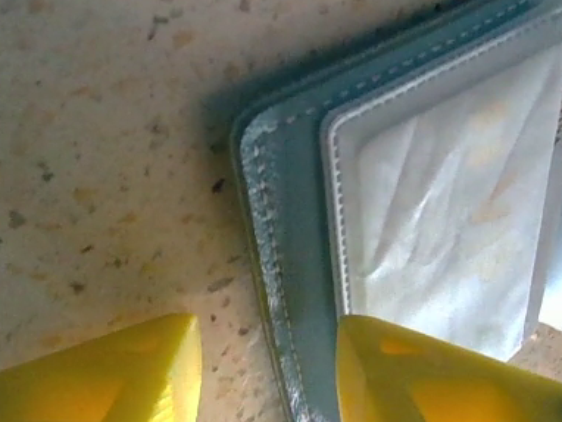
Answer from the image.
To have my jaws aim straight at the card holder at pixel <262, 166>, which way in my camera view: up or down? up
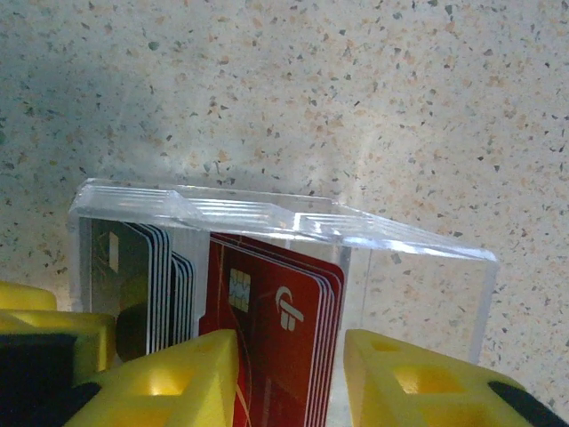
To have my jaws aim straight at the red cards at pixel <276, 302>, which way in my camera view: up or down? up
